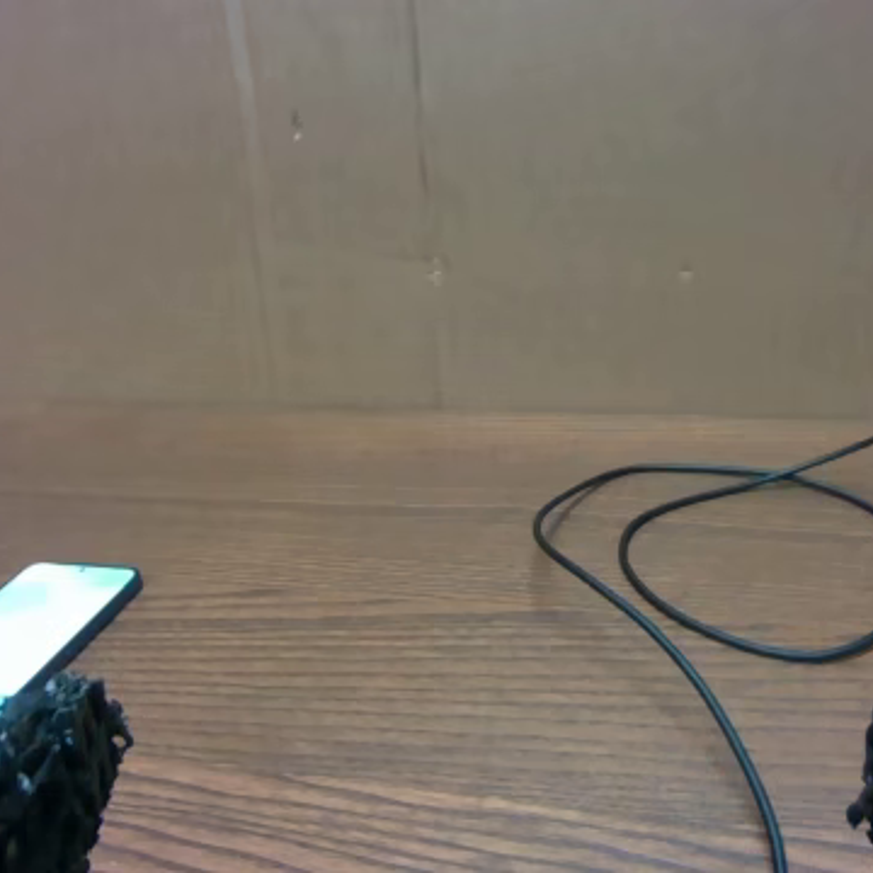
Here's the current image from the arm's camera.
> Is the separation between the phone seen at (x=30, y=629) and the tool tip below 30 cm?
no
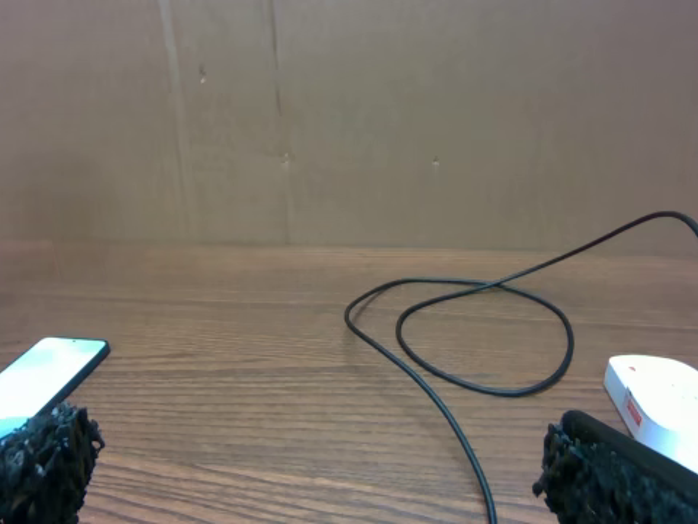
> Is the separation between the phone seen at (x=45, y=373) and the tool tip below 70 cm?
yes
